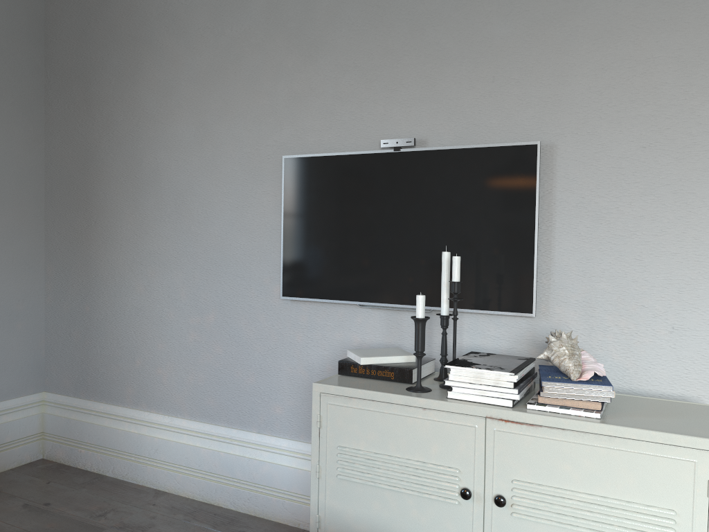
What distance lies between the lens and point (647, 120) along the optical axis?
6.54ft

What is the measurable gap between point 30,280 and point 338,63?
207cm

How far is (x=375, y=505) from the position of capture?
1898 mm

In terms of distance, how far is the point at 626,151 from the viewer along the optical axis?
202 cm

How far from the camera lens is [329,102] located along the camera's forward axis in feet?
8.31

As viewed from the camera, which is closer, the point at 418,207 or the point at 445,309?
the point at 445,309

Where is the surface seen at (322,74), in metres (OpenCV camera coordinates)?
(-0.13, -0.78, 2.54)

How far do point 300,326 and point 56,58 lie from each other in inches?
80.6

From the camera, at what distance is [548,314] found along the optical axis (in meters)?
2.15

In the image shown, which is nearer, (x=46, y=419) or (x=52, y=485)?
(x=52, y=485)

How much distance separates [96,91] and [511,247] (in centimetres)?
228

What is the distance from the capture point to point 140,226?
3040mm

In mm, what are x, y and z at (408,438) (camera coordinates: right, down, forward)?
(161, 528, 1843)

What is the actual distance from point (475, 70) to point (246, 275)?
1.30 m

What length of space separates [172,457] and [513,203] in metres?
1.97

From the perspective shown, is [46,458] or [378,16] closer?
[378,16]

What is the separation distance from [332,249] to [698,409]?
4.55 feet

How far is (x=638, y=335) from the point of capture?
202 cm

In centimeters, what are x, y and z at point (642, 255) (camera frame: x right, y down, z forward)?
(94, -2, 201)

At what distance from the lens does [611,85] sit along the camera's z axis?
204cm

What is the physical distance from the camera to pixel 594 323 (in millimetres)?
2083

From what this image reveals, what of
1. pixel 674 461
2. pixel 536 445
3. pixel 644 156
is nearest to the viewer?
pixel 674 461

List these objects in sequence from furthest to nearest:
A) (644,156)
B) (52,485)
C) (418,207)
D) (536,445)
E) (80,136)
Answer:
1. (80,136)
2. (52,485)
3. (418,207)
4. (644,156)
5. (536,445)
